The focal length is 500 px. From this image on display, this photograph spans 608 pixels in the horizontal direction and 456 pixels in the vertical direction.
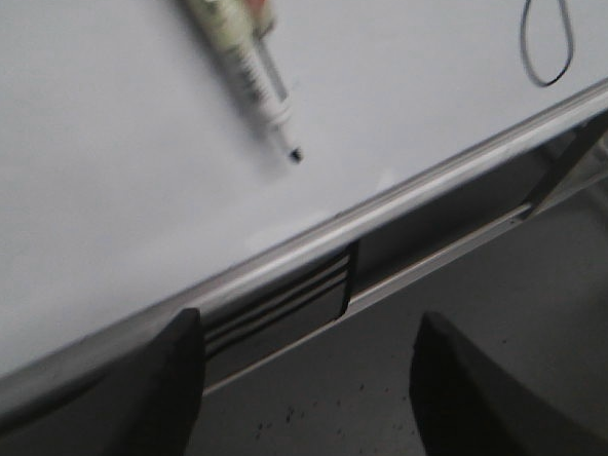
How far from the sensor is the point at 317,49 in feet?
0.69

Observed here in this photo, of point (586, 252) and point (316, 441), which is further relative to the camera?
point (586, 252)

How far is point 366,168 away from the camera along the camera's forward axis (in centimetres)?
25.1

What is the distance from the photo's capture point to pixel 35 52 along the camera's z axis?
0.17 m

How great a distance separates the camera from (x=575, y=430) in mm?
73

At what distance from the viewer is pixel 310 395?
101.4 centimetres

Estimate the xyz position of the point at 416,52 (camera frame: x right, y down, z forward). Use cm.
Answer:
(5.2, -8.0, 22.9)

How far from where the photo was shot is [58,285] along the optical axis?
0.707ft

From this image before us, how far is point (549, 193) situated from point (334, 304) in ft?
1.03

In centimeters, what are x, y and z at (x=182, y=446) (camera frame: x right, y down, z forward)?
(-2.4, 4.2, 10.2)

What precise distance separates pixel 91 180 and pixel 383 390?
0.92m

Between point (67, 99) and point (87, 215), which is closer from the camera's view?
point (67, 99)

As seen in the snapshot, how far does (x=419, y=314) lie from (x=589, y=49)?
858 millimetres

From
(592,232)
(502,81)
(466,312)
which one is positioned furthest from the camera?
(592,232)

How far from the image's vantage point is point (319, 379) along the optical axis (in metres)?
1.03

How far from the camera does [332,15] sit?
0.672 ft

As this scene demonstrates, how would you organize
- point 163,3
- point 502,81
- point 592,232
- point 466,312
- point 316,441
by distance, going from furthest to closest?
point 592,232 > point 466,312 > point 316,441 > point 502,81 > point 163,3

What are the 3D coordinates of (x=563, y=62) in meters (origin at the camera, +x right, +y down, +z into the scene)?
(0.139, -0.089, 0.269)

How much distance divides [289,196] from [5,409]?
0.16 metres

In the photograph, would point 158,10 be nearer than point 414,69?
Yes

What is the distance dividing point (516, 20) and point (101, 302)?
23.5 centimetres

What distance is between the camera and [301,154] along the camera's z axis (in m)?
0.23

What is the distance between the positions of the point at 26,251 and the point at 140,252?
0.04m
